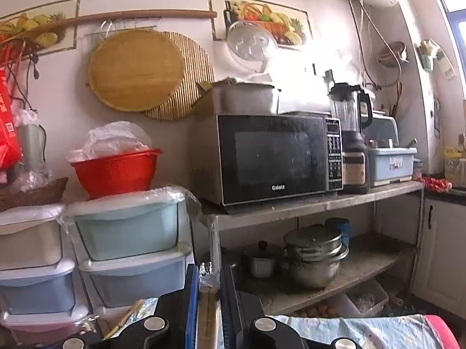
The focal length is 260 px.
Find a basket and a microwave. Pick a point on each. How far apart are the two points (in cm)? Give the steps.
Basket: at (119, 174), depth ≈ 68.1 cm
Microwave: at (247, 158), depth ≈ 72.9 cm
Difference in the image plane ≈ 35.5 cm
Depth difference = 72.9 − 68.1 = 4.8 cm
Distance = √(difference in the image plane² + depth difference²) = √(35.5² + 4.8²) = 35.8 cm
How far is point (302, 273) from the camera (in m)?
0.909
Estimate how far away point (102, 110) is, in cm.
90.3
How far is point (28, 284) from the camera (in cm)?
62.2
